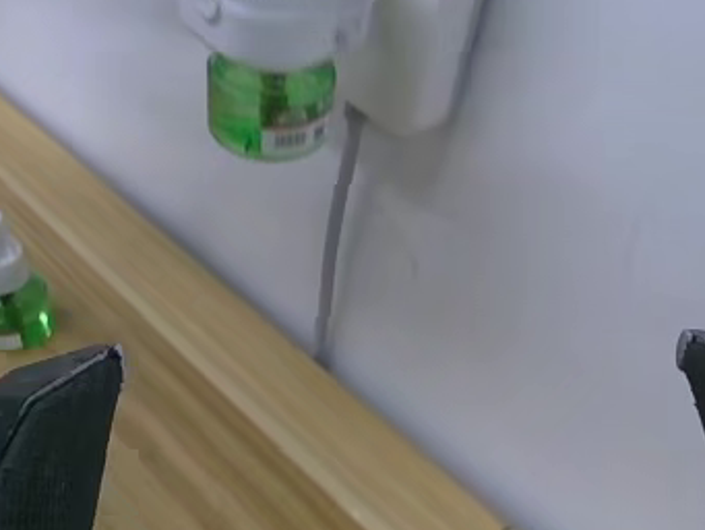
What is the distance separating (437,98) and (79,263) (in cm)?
26.0

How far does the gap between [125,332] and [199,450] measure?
0.09 m

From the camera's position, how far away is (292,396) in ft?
1.35

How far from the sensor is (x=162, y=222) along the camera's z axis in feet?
1.80

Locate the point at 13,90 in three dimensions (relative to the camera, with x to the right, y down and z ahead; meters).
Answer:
(-0.287, -0.147, 0.680)

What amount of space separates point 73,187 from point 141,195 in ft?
0.16

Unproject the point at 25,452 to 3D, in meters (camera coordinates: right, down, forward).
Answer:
(-0.030, 0.017, 0.072)

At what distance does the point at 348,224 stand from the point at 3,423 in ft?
1.22

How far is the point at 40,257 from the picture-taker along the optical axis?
47.6 centimetres

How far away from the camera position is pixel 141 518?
13.73 inches

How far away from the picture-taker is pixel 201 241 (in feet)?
1.71

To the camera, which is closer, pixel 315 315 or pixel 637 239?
pixel 637 239

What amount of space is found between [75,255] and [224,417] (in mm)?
155

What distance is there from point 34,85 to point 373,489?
0.46 meters

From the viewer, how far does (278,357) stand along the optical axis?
1.410 feet

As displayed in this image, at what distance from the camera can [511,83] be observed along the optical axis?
30.0 cm

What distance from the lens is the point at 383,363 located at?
46.2 cm

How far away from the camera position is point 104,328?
43.6 centimetres

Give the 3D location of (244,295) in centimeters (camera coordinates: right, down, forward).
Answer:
(-6.6, 2.0, 50.0)
